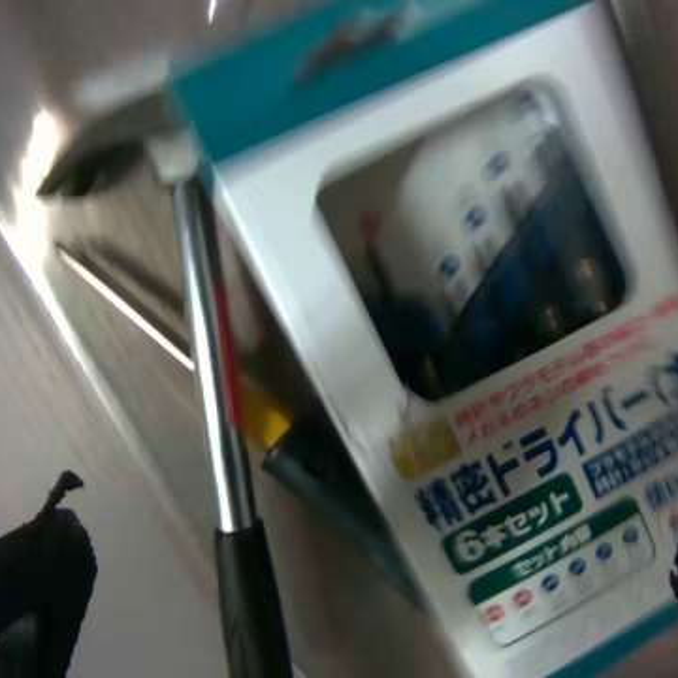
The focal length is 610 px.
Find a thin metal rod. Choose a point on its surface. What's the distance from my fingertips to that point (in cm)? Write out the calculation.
Where the fingertips would meet: at (377, 560), depth: about 9.5 cm
Thin metal rod: at (215, 358), depth: about 14.3 cm
Ahead = object depth - fingertip depth = 14.3 - 9.5 = 4.8 cm
Right of the fingertips: about -3.8 cm
Down from the fingertips: about -3.0 cm
Straight-line distance = sqrt(ahead^2 + right^2 + down^2) = sqrt(4.8^2 + (-3.8)^2 + (-3.0)^2) = 6.8 cm
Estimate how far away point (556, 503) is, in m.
0.120
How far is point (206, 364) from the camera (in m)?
0.143
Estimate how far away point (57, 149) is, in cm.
15.5
